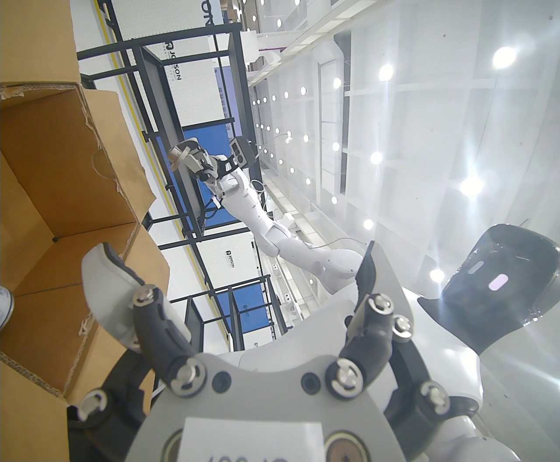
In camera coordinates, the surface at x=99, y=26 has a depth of 184.5 centimeters.
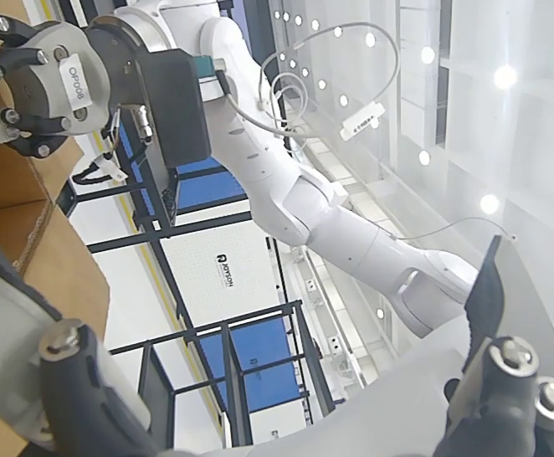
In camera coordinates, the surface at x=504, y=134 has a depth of 485.8 centimeters.
